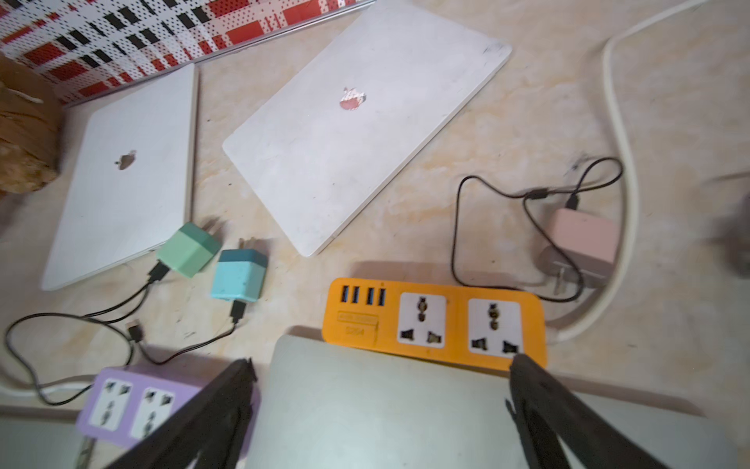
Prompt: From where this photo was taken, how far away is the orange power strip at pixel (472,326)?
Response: about 18.3 centimetres

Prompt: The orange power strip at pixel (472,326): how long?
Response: about 15.7 centimetres

